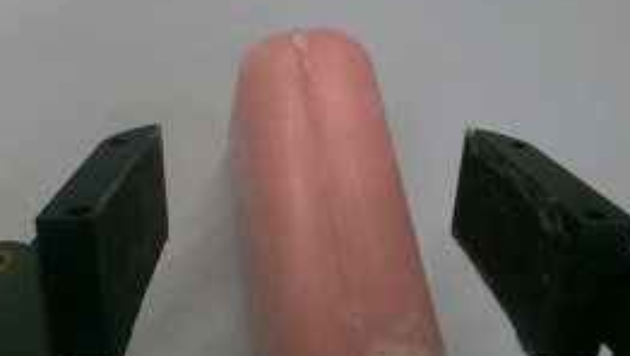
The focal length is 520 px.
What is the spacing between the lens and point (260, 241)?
0.336 ft

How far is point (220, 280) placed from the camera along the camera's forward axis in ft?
0.461

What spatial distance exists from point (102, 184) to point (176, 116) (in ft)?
0.254

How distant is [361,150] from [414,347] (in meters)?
0.037

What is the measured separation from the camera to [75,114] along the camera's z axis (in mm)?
148

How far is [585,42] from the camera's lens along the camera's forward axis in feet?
0.634

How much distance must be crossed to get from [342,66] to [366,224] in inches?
1.32

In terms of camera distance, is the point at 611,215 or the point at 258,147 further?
the point at 258,147

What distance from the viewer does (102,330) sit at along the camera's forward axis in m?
0.075

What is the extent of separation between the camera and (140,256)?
9.1 centimetres

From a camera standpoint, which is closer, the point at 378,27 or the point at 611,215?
the point at 611,215

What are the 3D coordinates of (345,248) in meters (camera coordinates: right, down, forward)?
(0.005, 0.013, 0.094)

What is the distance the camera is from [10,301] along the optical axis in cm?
6.3

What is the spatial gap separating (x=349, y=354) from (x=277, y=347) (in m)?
0.015

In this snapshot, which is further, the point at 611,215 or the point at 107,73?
the point at 107,73

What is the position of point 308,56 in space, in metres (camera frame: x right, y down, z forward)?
(-0.001, -0.025, 0.107)

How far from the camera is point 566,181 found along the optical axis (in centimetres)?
8.8

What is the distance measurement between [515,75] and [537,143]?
0.082 feet

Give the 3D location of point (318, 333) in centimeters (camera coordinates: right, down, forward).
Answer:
(0.0, 2.7, 9.0)

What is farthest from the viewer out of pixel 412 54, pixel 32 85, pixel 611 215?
pixel 412 54

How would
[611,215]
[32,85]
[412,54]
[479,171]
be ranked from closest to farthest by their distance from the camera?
[611,215] < [479,171] < [32,85] < [412,54]

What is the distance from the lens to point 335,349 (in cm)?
8.9
